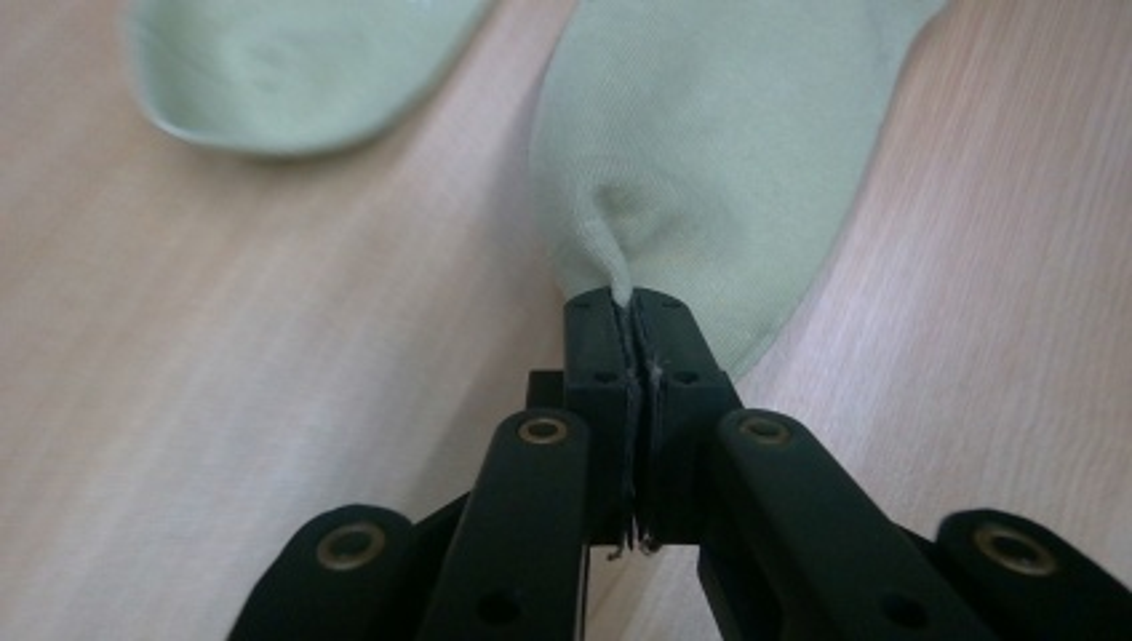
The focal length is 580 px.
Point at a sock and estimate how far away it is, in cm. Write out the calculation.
Location: (714, 100)
Edge pixels: (552, 57), (854, 194)
Size in pixels = sqrt((854 - 552)^2 + (194 - 57)^2) = 332 px
Actual size: about 7.8 cm
Depth = focal length * actual size / size in pixels = 580 * 7.8 / 332 = 13.6 cm
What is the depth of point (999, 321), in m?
0.14
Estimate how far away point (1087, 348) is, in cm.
14.0
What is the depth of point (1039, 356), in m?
0.14
